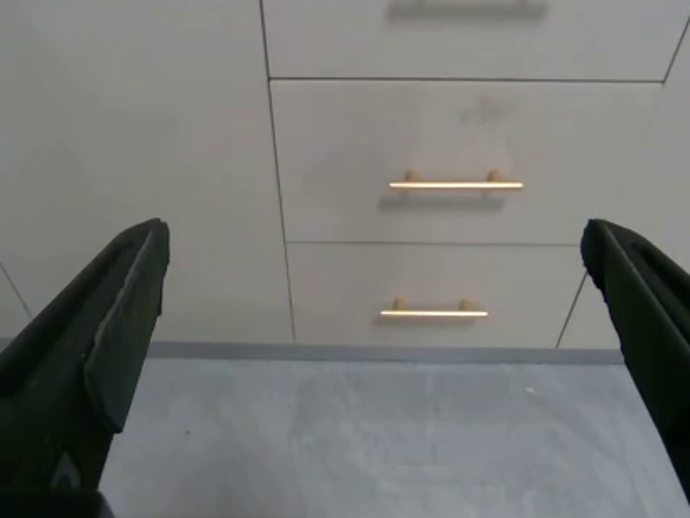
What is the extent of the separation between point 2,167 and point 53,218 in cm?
8.7

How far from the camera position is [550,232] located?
699mm

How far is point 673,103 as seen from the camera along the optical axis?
0.58 meters

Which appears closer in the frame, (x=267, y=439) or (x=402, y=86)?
(x=402, y=86)

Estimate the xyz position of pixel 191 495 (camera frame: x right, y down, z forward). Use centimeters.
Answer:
(-22.4, 34.3, 80.4)

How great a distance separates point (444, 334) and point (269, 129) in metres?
0.42

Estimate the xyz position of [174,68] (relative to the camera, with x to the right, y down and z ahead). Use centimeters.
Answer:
(-17.7, -19.8, 56.6)

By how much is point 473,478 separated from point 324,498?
222mm

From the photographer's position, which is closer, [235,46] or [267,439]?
[235,46]

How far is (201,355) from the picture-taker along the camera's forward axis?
95.5 centimetres

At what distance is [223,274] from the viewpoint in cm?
77.8

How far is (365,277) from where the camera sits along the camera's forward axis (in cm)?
76.5

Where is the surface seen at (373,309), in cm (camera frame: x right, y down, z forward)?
(4.1, 7.4, 81.2)

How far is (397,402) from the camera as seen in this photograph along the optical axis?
90.8cm

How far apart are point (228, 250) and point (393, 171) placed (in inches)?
10.00

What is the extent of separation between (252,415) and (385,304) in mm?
291

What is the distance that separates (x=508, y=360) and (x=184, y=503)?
566 millimetres

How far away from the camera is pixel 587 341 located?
33.56 inches

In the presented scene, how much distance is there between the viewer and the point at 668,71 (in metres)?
0.56

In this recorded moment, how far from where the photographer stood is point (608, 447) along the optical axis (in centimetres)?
86.4

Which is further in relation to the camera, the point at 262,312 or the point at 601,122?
the point at 262,312
